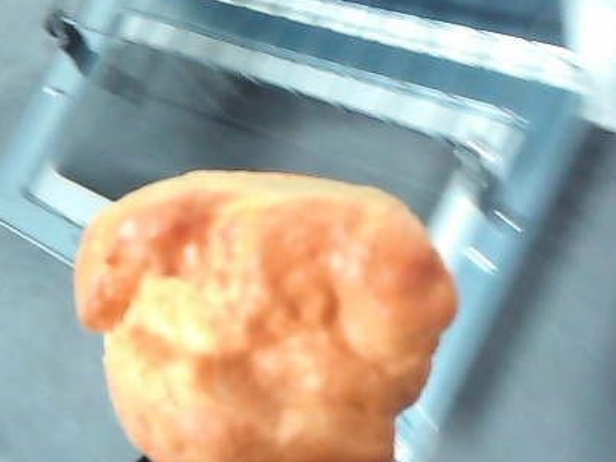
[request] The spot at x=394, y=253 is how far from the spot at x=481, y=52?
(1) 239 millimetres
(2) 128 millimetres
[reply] 1
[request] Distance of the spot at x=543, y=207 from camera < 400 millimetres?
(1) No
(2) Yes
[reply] 2
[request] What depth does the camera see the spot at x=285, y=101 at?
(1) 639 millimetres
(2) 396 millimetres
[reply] 2
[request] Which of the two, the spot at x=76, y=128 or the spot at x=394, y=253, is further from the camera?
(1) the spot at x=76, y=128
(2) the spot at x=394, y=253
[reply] 1
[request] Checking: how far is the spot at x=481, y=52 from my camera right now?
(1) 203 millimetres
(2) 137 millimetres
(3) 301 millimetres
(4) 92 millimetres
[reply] 3
